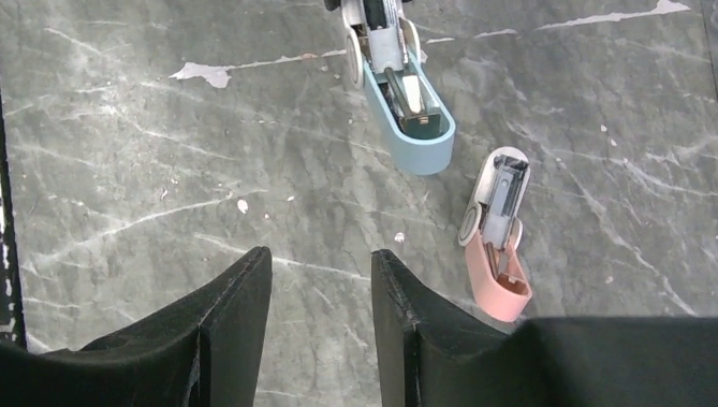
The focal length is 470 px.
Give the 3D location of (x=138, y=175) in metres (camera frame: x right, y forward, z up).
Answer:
(-0.131, 0.270, 0.017)

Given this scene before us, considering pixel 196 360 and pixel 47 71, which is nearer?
pixel 196 360

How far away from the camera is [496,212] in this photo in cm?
26.9

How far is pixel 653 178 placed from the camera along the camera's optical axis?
296 mm

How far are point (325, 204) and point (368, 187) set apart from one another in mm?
28

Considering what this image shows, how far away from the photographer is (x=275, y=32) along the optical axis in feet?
0.93

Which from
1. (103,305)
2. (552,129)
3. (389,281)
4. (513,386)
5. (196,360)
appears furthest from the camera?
(552,129)

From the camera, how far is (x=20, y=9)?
0.888 ft

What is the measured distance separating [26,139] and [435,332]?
0.29m

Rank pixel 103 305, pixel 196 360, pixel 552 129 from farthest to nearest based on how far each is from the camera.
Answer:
pixel 552 129 → pixel 103 305 → pixel 196 360

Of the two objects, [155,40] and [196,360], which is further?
[155,40]

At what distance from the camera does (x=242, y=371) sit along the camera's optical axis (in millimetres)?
105

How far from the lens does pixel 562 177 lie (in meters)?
0.29

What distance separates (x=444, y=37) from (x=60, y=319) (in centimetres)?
28.5

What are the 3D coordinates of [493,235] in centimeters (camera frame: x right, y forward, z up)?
(7.5, 26.5, -1.8)

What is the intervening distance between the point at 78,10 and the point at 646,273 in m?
0.38

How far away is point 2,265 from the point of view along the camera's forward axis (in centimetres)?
26.0

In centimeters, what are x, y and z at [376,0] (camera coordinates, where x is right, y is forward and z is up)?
(0.7, 19.8, 8.6)

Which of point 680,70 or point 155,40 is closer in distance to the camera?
point 155,40

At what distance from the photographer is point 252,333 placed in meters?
0.12

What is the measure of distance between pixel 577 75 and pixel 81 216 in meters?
0.32

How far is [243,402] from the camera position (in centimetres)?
10.7

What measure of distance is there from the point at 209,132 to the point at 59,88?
0.09m
